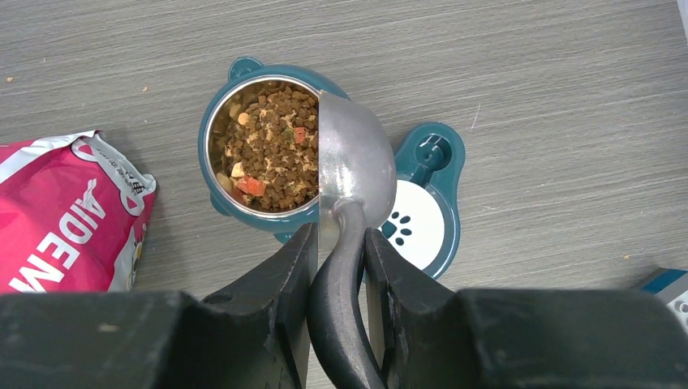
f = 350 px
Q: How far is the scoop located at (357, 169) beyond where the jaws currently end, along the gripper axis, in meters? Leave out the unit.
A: 0.032
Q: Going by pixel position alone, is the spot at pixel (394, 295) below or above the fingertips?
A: Below
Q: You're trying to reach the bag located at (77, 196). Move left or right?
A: left
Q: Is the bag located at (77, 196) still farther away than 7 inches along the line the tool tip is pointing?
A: Nope
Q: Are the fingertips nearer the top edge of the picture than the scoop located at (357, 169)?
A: Nope
